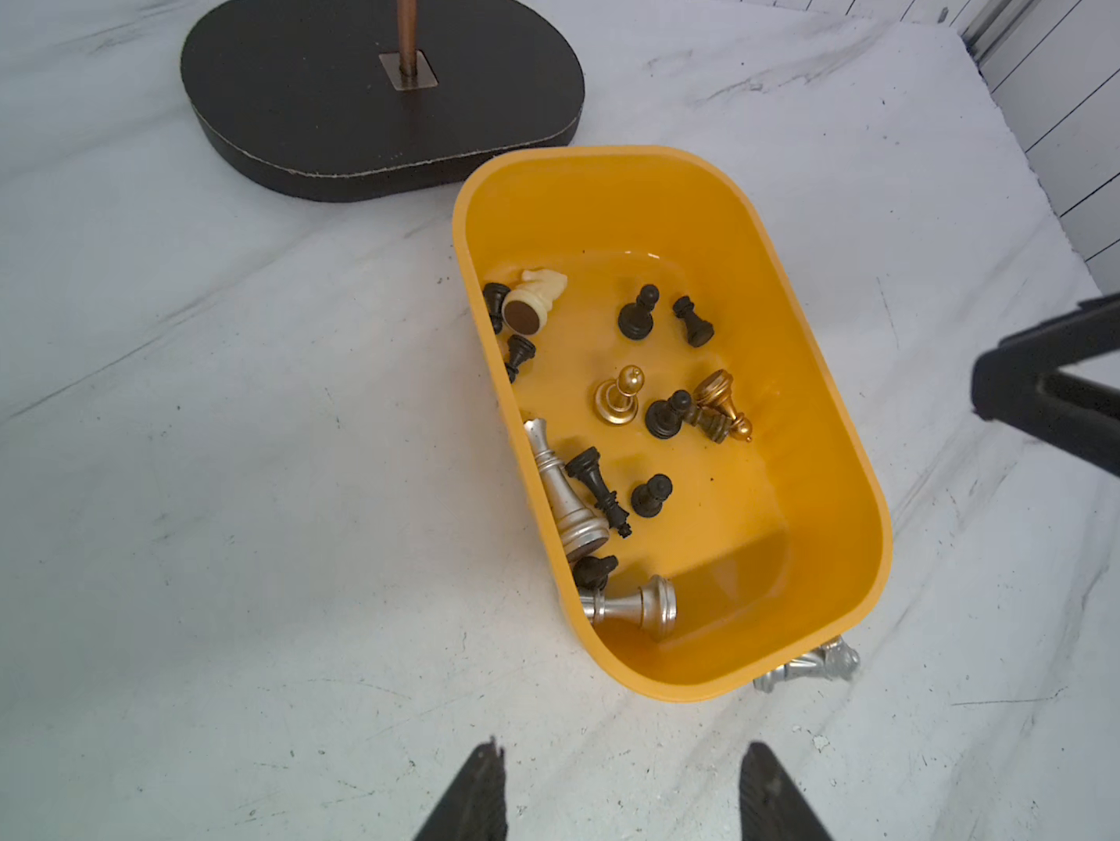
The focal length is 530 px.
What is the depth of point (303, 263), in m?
0.263
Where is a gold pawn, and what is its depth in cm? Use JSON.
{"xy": [618, 389], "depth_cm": 27.3}
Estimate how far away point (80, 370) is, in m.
0.221
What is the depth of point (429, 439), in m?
0.258
